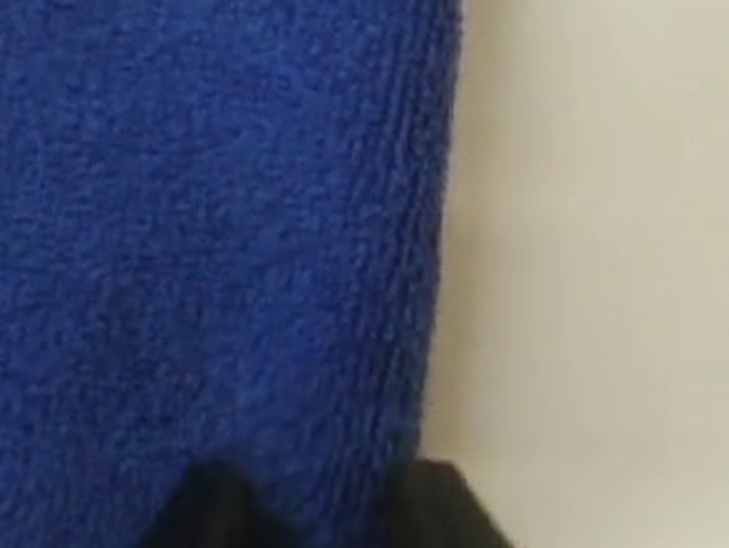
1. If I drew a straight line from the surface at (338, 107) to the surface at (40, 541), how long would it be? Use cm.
Approx. 5.1 centimetres
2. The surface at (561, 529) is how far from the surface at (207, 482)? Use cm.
Approx. 4.6 centimetres
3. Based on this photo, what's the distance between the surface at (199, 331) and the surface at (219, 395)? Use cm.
Approx. 0.7 centimetres
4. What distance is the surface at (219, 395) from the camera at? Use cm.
Approx. 11.8 centimetres
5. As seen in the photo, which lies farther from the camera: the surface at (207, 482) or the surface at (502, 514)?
The surface at (502, 514)
